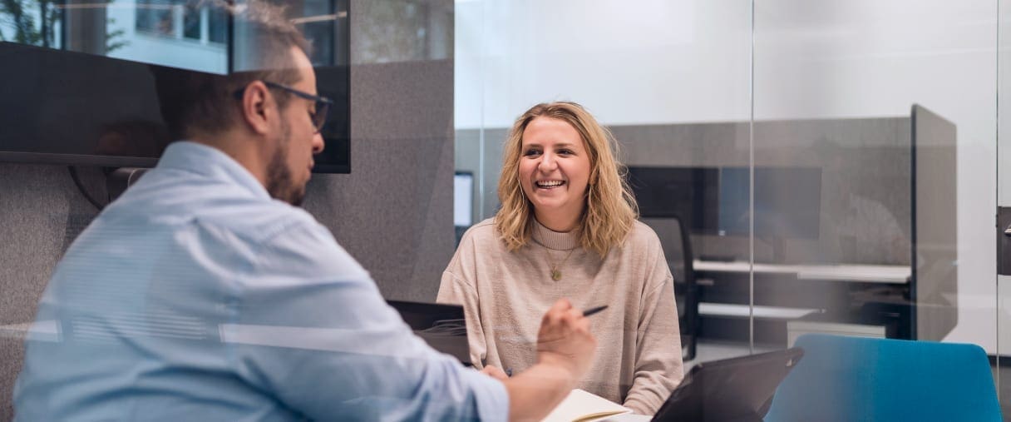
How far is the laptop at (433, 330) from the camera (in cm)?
86.8
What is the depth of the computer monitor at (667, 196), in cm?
309.0
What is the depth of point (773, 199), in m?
2.605
